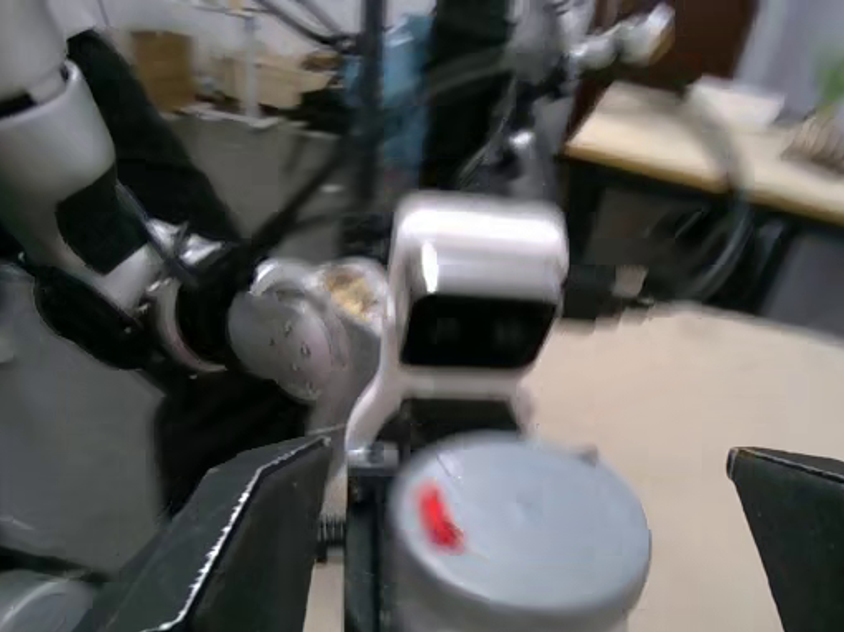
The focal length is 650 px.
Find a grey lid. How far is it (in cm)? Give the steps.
Location: (550, 561)
Edge pixels: (395, 530), (649, 542)
Apparent span = √((649 − 395)² + (542 − 530)²) = 254 px
Real span ≈ 4.6 cm
Distance from the camera = focal length × real span ÷ apparent span = 650 × 4.6 ÷ 254 = 11.8 cm
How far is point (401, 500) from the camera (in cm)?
12.1
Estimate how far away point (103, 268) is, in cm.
31.5
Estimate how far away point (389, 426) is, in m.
0.189
